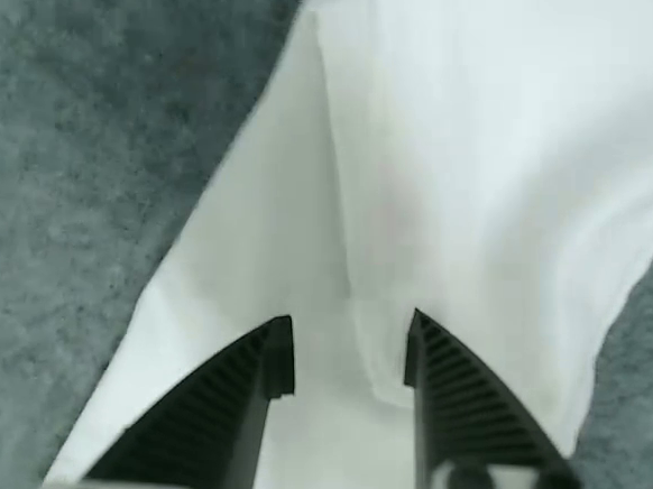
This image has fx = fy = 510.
Input: closer to camera: the spot at (328, 331) or the spot at (490, 399)?
Output: The spot at (490, 399)
Input: Judge whether the spot at (43, 17) lies more than 30 centimetres away from the camera.
Output: No
Input: Tell me how far it is between the spot at (328, 331) and the spot at (490, 399).
Output: 5.9 centimetres
Input: Distance of the spot at (397, 172) from the lens?
Output: 12.7 centimetres
Input: how much deeper in the frame is the spot at (73, 310) than the spot at (629, 225)
Output: 3.1 centimetres
Input: In the actual world, the spot at (578, 52) is how far from the spot at (397, 172)?
Output: 5.1 centimetres
